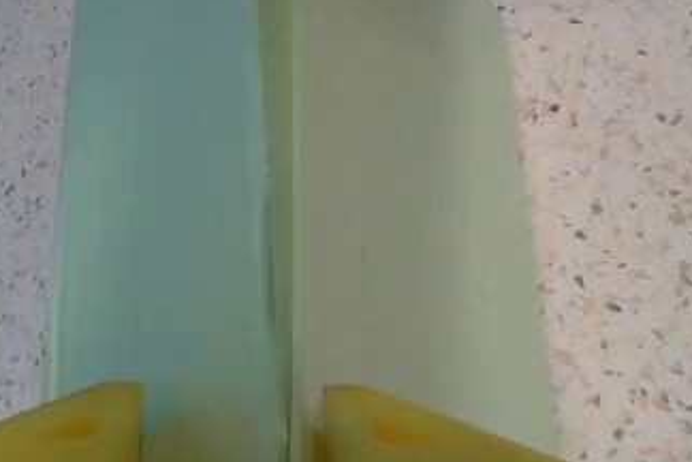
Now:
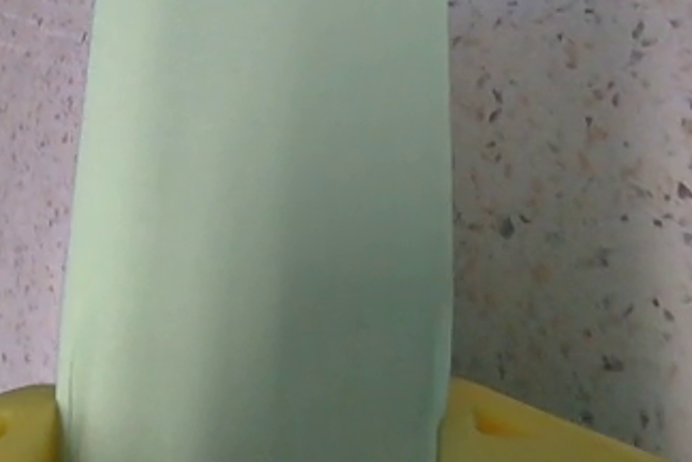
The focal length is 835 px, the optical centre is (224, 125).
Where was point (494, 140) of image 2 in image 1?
out of view
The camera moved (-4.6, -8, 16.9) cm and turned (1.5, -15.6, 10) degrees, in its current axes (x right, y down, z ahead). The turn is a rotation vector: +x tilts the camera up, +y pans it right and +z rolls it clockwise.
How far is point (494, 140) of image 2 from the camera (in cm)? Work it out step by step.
In image 1: out of view, so can't triangulate
Depth by eye ≈ 16.8 cm
